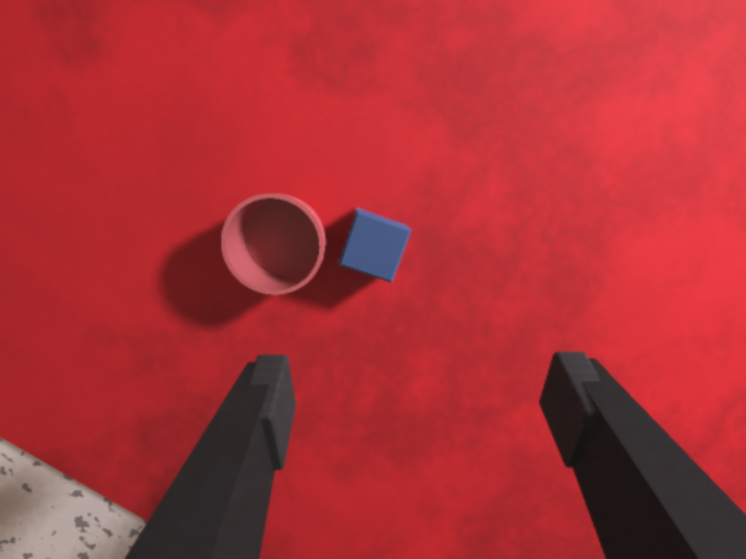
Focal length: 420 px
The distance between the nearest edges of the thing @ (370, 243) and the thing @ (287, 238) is 0.6 cm.
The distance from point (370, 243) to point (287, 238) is 3.9 cm.
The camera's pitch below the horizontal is 77 degrees.
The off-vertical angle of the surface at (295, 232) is 90 degrees.
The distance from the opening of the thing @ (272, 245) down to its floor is 2.1 cm.
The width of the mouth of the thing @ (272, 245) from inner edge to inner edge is 3.4 cm.
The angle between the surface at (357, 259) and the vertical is 89 degrees.
